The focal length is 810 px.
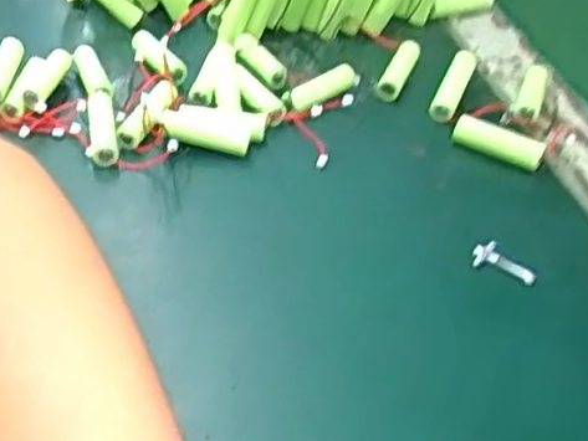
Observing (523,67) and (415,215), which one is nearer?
(415,215)

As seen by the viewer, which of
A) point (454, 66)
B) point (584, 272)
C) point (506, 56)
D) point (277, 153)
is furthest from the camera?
point (506, 56)

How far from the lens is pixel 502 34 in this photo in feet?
1.927

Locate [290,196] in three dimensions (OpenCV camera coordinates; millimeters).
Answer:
(-2, -12, 430)

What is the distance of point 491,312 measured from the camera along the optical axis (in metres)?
0.379

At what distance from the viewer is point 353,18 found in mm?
556

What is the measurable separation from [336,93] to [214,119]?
8.6cm

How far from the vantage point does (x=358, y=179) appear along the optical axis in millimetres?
445

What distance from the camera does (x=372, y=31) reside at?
1.835 feet

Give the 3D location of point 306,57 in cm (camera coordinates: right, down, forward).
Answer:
(0.8, -10.7, 53.8)

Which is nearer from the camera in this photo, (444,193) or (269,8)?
(444,193)

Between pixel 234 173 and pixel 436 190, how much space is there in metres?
0.110

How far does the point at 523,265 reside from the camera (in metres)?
0.406

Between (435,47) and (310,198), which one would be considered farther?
(435,47)

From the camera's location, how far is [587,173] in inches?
18.64

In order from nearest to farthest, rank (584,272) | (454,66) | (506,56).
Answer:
(584,272), (454,66), (506,56)

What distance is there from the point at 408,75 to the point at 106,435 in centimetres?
34.1

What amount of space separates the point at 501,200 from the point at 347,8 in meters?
0.183

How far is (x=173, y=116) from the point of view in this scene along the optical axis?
1.456 ft

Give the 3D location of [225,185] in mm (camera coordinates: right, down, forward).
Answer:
(-37, -19, 435)

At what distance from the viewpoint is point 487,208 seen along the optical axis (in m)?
0.436

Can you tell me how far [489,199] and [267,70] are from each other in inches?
6.07

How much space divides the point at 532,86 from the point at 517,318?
20.3 cm
